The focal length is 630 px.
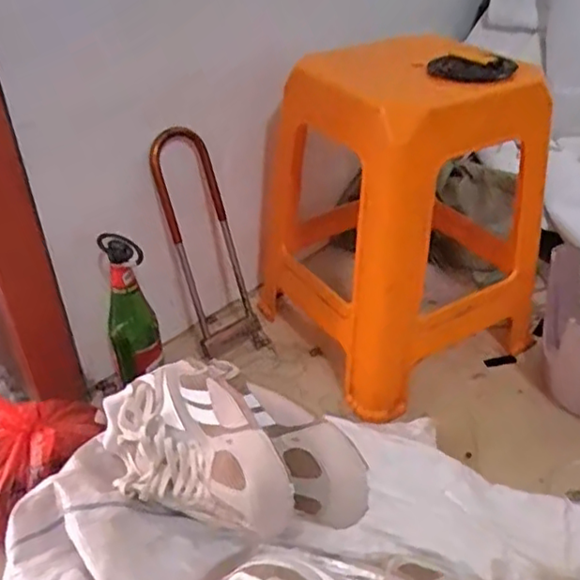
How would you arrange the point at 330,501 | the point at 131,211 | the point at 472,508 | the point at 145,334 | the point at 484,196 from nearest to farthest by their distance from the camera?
the point at 330,501 → the point at 472,508 → the point at 145,334 → the point at 131,211 → the point at 484,196

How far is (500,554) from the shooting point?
729 millimetres

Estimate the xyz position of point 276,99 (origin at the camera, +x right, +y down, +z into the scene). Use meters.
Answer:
(-0.023, -0.321, 1.060)

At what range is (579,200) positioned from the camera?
1245 mm

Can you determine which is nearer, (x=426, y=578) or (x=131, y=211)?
(x=426, y=578)

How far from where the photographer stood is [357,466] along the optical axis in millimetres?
616

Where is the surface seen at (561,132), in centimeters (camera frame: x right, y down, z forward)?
(55.9, -32.3, 129.1)

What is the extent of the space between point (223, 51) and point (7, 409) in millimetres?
559

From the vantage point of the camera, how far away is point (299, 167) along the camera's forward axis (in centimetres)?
105.6

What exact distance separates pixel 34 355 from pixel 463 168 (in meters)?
0.896

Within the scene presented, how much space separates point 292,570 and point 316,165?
0.690 m

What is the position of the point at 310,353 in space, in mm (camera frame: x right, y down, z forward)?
(35, 109, 1080)

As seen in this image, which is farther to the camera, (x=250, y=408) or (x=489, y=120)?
(x=489, y=120)

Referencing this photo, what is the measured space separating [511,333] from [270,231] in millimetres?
459

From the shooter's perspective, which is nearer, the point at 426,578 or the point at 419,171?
the point at 426,578

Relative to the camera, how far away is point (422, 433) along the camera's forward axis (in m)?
0.889

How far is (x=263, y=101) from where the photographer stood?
40.83 inches

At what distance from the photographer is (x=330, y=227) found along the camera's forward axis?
1.192 metres

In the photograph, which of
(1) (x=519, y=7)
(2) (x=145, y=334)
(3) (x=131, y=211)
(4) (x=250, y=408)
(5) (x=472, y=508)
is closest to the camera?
(4) (x=250, y=408)

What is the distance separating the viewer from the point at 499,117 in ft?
2.667

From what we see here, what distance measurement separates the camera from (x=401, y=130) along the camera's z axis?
0.773 m

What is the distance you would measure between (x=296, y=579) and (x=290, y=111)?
26.11 inches

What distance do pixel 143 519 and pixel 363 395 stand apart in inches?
16.91
